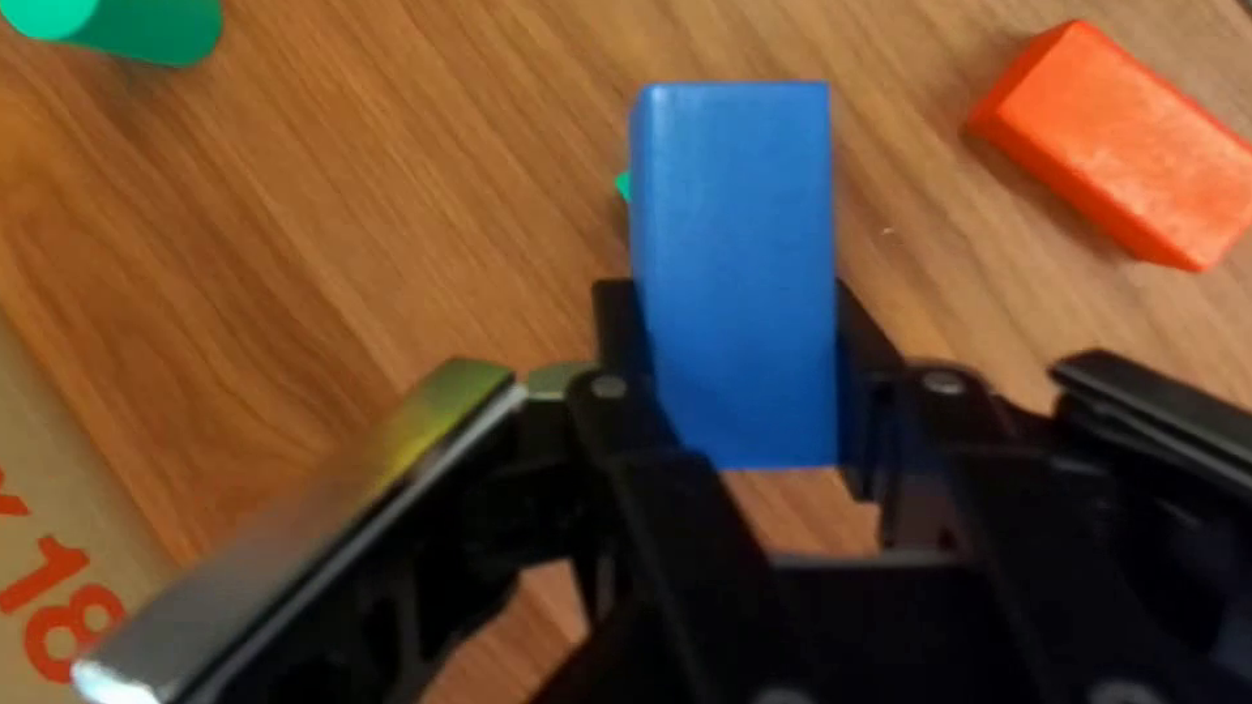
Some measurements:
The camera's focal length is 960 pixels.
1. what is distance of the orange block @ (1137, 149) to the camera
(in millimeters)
It's roughly 220 millimeters from the lens.
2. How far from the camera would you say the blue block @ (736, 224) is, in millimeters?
Approximately 155 millimeters.
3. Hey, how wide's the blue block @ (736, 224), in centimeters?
Looks like 3.2 centimeters.
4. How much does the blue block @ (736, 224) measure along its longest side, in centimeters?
Around 6.3 centimeters, longest side.
